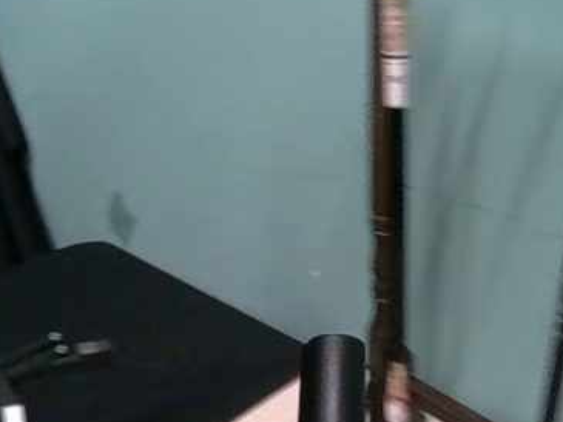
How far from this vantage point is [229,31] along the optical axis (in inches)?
19.83

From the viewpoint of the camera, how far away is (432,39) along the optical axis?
1.225 feet

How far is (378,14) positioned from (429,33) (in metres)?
0.144

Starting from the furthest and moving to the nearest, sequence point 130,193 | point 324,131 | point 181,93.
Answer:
point 130,193 → point 181,93 → point 324,131

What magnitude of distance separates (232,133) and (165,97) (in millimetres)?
95

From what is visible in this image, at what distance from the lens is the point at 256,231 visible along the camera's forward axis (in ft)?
1.837

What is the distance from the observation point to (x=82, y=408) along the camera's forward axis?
19.63 inches

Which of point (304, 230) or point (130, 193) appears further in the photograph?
point (130, 193)

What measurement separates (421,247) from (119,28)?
37.5 cm

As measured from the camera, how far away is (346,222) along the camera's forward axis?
47.4 cm

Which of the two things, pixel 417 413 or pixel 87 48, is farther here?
pixel 87 48

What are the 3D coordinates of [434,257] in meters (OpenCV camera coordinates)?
(0.107, 0.033, 0.422)

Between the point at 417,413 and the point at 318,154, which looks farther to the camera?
the point at 318,154

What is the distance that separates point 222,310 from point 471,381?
0.272 meters

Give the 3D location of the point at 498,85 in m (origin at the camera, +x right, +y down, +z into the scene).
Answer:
(0.125, -0.072, 0.351)

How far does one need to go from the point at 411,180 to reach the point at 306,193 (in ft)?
0.348

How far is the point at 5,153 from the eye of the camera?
2.804 feet

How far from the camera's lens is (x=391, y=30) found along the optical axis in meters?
0.242

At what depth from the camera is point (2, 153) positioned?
2.791 ft

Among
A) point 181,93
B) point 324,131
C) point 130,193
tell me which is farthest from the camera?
point 130,193

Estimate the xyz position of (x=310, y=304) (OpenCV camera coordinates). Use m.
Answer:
(0.026, 0.083, 0.536)

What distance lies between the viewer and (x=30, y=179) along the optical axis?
902 mm

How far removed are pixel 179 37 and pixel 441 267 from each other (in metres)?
0.306
